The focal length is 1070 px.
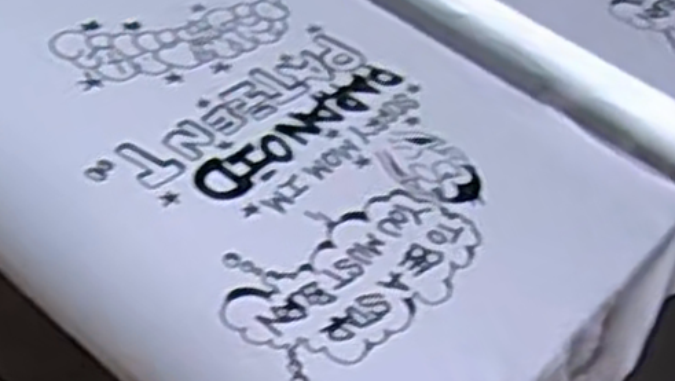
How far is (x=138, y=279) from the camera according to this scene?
0.666m

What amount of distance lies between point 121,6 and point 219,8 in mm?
80

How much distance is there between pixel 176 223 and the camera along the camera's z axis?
704 millimetres

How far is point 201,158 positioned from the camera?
2.455 ft

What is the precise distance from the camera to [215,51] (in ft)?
2.734

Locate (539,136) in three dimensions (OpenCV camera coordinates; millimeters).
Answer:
(149, -40, 815)

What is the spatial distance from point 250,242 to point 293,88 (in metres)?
0.162

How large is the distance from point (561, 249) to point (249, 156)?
221 mm

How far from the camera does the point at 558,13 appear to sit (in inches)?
38.84

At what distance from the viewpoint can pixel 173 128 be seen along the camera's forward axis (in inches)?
30.10

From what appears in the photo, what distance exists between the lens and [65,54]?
0.802 meters

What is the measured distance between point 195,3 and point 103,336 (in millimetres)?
337

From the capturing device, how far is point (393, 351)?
25.90 inches

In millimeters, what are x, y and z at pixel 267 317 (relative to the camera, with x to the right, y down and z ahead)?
(-44, 78, 661)

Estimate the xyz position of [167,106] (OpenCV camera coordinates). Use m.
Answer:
(-0.126, -0.062, 0.780)

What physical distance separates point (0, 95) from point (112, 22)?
0.121 m

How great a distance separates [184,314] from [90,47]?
265mm

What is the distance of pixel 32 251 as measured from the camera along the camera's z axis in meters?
0.664
